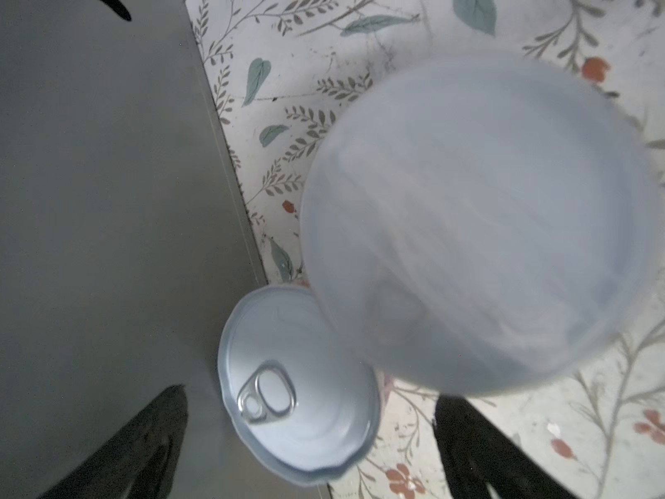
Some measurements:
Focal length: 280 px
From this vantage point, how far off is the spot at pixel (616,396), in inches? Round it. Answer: About 5 in
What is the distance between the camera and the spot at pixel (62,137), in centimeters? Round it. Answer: About 10 cm
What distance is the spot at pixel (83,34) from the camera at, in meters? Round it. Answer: About 0.12 m
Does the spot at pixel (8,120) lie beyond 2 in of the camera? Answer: Yes
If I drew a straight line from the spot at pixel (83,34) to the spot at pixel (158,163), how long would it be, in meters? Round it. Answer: About 0.06 m
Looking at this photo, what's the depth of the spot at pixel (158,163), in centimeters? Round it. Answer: About 14 cm
